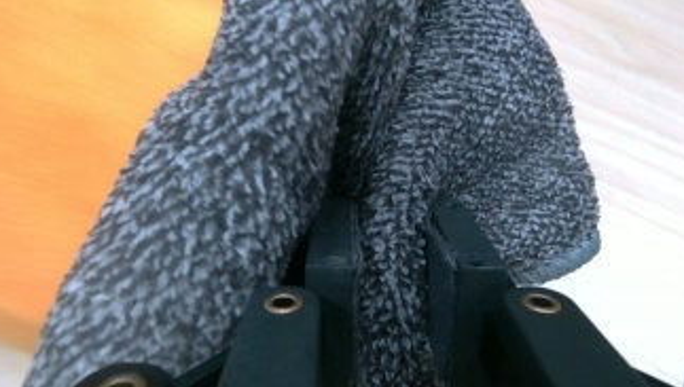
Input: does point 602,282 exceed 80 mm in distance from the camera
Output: Yes
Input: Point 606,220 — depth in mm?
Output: About 192 mm
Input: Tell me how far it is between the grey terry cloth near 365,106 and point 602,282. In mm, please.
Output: About 141 mm
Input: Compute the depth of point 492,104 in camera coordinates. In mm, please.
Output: About 102 mm
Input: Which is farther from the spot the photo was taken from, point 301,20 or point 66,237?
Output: Point 66,237
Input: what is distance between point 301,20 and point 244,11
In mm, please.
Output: About 11 mm
